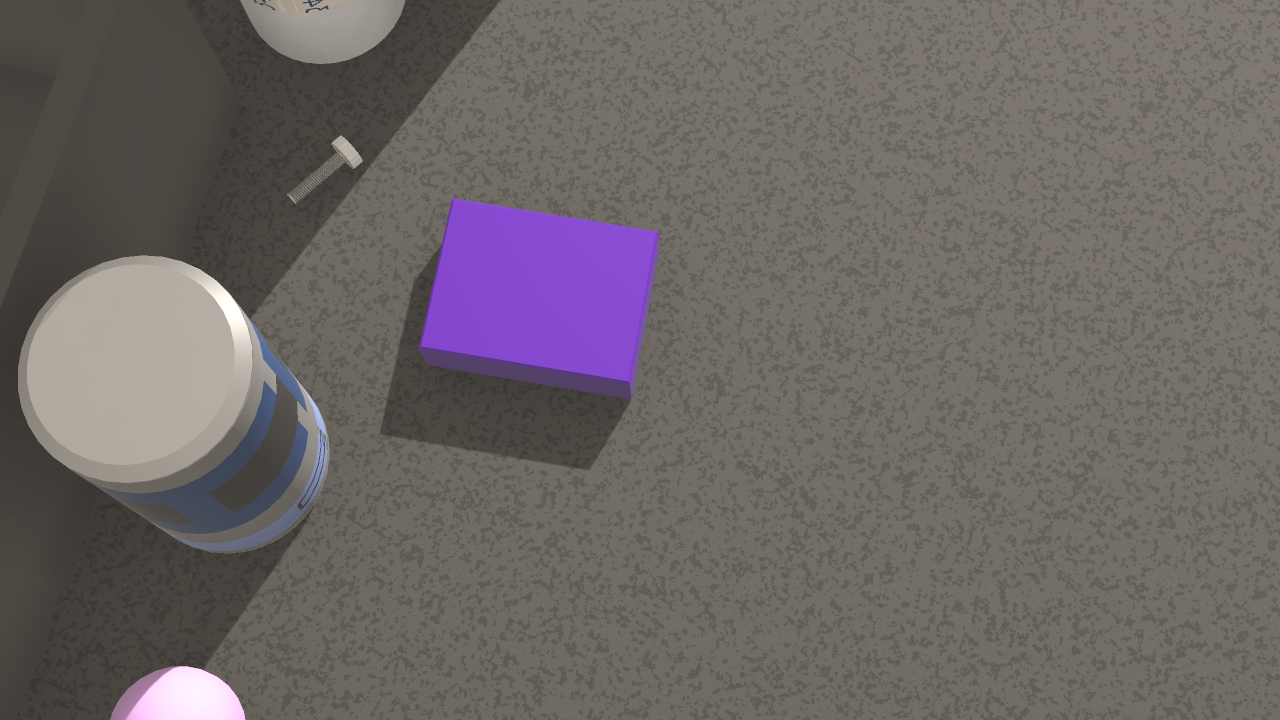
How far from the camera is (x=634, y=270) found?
0.607 m

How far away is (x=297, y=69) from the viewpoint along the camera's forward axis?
654 millimetres

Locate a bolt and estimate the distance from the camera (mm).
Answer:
(328, 168), 635 mm

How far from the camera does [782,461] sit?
610 mm

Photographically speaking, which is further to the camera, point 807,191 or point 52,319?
point 807,191

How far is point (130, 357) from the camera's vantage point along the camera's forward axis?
497mm

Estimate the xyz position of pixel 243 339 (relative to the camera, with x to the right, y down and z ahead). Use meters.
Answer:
(-0.111, -0.006, 0.500)

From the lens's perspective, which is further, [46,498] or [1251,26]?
[1251,26]

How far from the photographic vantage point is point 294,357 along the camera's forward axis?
0.624 meters

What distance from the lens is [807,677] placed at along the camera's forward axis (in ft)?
1.934

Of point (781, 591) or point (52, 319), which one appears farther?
point (781, 591)

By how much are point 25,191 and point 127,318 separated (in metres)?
0.051

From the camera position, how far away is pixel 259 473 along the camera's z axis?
53.8 cm

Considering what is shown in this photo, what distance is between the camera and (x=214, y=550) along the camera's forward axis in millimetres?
596

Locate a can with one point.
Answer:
(173, 404)

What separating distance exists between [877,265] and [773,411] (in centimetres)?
6.5

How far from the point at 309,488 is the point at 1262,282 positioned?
0.335 m

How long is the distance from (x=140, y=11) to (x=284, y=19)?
83 millimetres

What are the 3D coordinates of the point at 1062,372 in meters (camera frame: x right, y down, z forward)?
(0.145, 0.004, 0.616)
